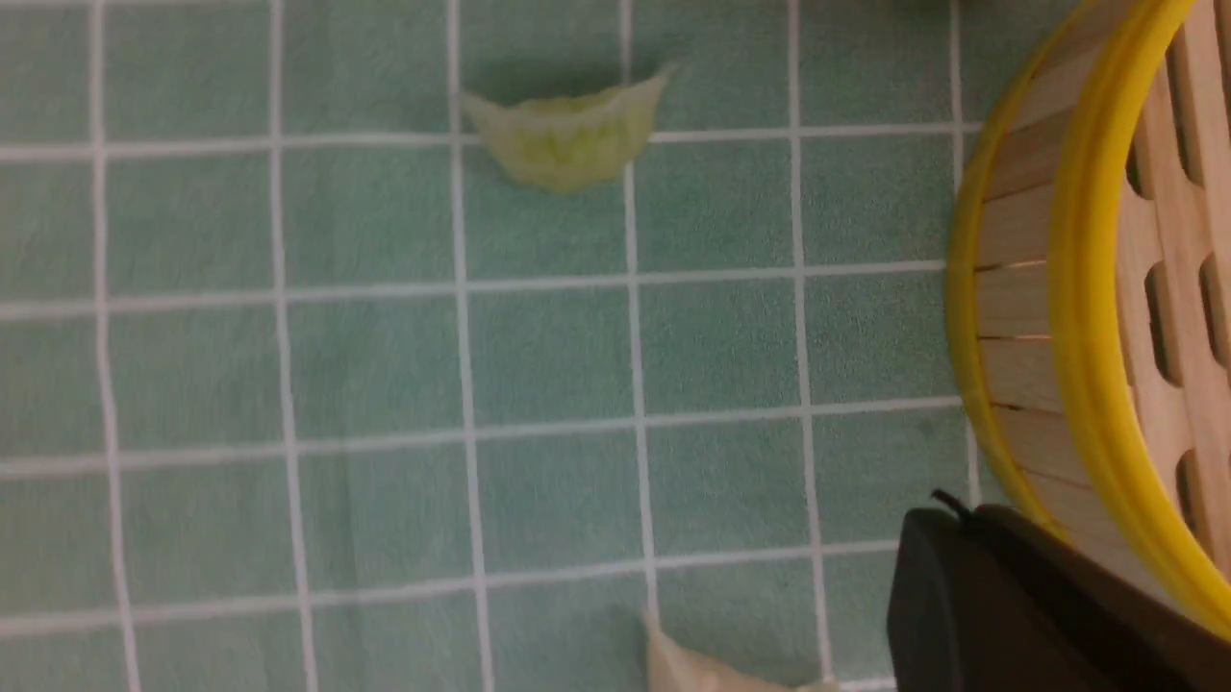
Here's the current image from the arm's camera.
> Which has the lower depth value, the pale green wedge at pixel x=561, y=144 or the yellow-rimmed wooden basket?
Closer: the yellow-rimmed wooden basket
